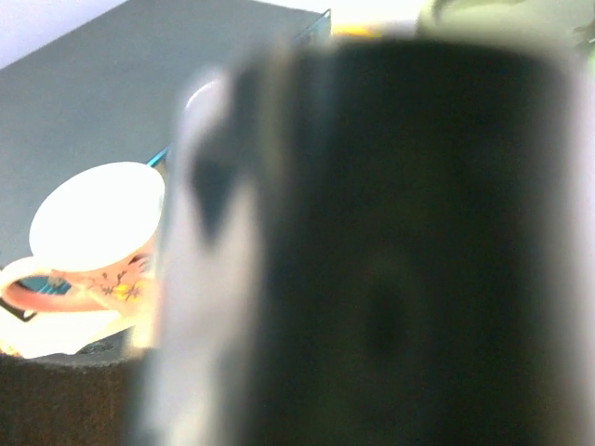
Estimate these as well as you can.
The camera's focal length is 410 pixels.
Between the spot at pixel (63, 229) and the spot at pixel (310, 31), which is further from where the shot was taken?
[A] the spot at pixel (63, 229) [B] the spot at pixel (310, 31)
[B]
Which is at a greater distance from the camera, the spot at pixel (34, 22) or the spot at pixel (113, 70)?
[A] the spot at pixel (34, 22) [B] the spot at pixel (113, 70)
[A]
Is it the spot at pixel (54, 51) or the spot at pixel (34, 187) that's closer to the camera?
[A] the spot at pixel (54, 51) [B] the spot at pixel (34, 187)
[B]
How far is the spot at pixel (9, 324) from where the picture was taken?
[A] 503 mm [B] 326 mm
[B]
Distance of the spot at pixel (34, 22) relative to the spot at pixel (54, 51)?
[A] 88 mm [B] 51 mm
[A]
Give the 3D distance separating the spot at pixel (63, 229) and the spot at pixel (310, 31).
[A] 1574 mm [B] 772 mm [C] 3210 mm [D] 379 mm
[D]
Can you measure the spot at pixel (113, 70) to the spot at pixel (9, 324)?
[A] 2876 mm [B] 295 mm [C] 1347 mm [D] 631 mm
[B]
